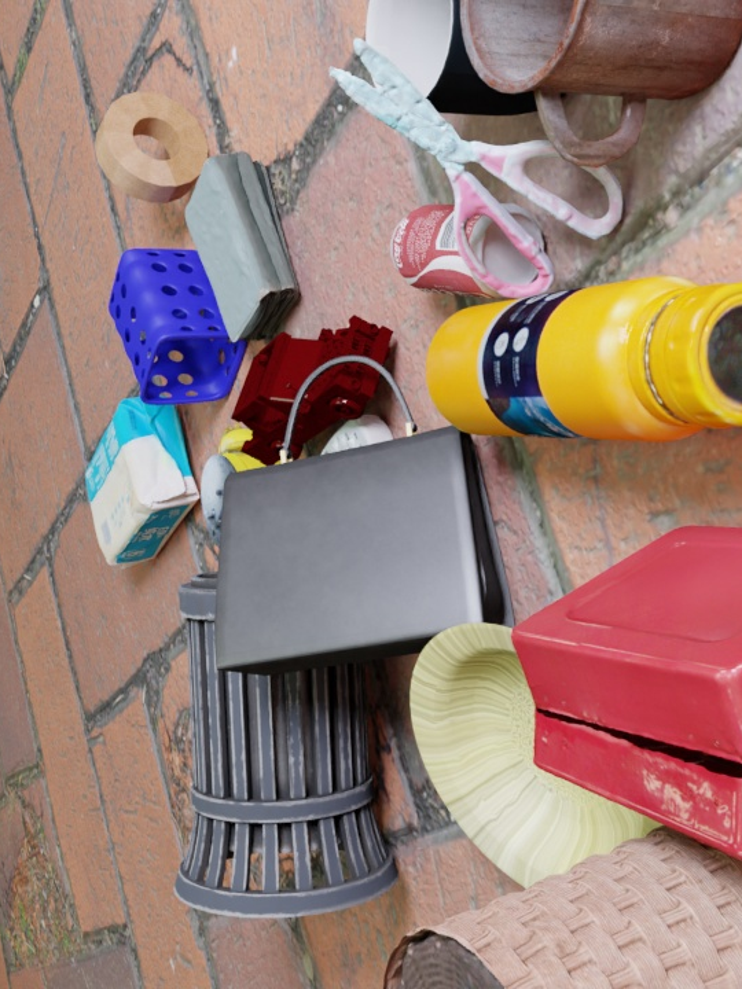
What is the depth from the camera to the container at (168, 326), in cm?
110.7
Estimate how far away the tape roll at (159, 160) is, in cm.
109.3
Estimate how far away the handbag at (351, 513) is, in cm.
81.0
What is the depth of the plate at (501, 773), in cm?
72.6
